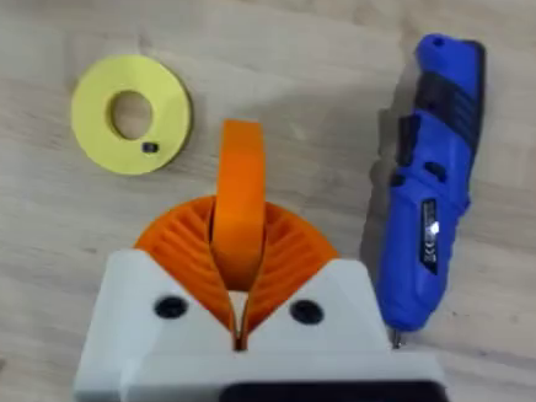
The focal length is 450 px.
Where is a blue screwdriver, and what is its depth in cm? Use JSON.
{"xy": [441, 126], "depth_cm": 30.2}
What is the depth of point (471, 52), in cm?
29.6
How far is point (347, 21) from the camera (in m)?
0.332
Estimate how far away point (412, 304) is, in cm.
31.2
